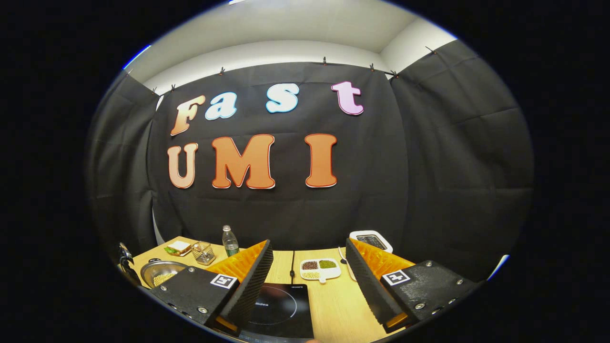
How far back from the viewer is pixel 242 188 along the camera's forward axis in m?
0.756

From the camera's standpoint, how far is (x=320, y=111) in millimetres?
793

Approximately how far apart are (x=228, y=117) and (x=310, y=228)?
84.9 cm

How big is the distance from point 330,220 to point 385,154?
52.5 cm

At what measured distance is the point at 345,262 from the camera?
1.744 ft

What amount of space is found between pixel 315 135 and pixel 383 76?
0.818 meters

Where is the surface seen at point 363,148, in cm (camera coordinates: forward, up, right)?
(79.4, 16.3, 31.8)

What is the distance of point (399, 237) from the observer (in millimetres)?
778

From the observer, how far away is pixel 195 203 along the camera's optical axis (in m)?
0.711

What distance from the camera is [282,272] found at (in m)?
0.499

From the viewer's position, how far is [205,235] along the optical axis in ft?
2.326

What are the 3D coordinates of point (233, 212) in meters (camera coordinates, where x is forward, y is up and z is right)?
(0.747, -0.236, -0.400)

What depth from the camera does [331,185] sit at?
30.87 inches

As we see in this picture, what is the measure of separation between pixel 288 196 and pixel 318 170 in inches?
8.72

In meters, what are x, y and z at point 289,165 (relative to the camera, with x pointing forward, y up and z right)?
(0.778, 0.056, -0.085)

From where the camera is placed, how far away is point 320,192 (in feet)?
2.561

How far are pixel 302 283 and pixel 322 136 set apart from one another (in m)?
0.780

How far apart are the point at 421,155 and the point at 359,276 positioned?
3.014 ft
